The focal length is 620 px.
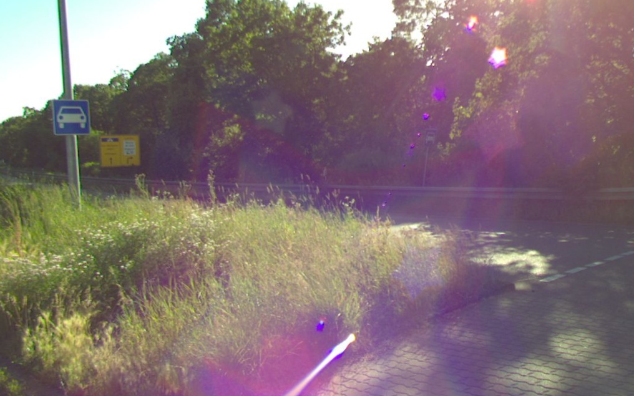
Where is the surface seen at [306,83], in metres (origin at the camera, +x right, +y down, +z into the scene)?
(-0.44, -5.43, 30.34)

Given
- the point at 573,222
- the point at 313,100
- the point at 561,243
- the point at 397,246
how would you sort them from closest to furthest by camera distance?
the point at 397,246 < the point at 561,243 < the point at 573,222 < the point at 313,100

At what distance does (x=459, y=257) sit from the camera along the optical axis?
21.4 ft

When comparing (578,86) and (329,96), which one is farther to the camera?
(329,96)

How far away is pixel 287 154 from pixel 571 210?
17009 mm

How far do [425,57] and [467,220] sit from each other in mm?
40665

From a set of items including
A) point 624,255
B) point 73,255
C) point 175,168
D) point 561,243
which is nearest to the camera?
point 73,255

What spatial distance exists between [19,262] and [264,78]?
75.8ft

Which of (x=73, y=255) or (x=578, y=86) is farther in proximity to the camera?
(x=578, y=86)

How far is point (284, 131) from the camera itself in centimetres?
3049

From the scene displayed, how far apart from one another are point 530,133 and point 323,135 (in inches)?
460

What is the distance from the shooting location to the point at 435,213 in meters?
18.9

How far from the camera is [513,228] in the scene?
13914 millimetres

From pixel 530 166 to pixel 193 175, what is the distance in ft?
85.2

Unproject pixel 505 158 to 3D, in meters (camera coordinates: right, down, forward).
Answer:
(5.59, -1.13, 17.85)

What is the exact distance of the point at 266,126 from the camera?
31307mm

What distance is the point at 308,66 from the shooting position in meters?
28.7

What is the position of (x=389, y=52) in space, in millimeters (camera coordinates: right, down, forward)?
(7733, -14925, 64495)

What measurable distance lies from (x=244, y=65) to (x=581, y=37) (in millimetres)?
16022

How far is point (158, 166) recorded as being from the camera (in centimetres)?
4363

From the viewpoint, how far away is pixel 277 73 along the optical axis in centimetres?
2747

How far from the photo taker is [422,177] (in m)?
22.7

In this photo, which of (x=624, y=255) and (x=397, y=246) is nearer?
(x=397, y=246)
